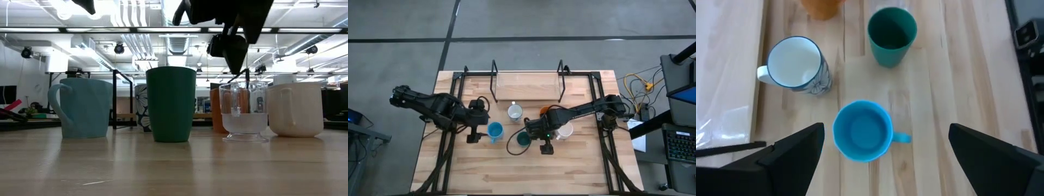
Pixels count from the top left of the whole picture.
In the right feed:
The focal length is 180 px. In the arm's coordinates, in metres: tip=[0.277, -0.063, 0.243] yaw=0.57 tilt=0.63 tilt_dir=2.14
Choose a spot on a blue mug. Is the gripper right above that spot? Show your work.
Blue mug: pixel (862, 130)
Going straight down, the gripper lands at: (877, 143)
Gap right in the image ≈ -0.029 m
Gap up in the image ≈ 0.025 m
Image right, in the arm's axes = (cos(yaw), sin(yaw)) = (cos(0.57), sin(0.57)) = (0.842, 0.540)
Image up, in the arm's axes = (-sin(yaw), cos(yaw)) = (-0.540, 0.842)
Move = gap right × image right + gap up × image up = -0.029 × (0.842, 0.540) + 0.025 × (-0.540, 0.842) = (-0.038, 0.005) m
New position = tip + move = (0.277, -0.063) + (-0.038, 0.005) = (0.239, -0.058) m
Distance to move = √((-0.038)² + 0.005²) = 0.038 m
Lined up (within 0.02 m)? 0.038 ≥ 0.02, so no
